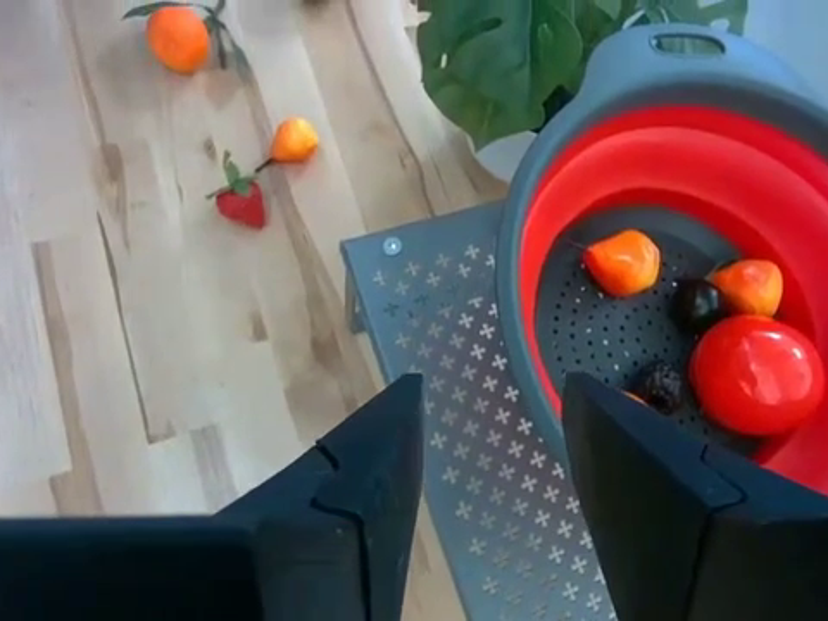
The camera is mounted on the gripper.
Of the small orange fruit @ [176, 35] and the red strawberry @ [238, 199], the object farther from the gripper's fingertips is the small orange fruit.
Along the image's vertical axis, the small orange fruit @ [176, 35] is displaced from the red bowl @ [699, 161] in this direction: up.
Camera depth of the red round fruit @ [756, 364] relative to the red strawberry @ [238, 199]: closer.
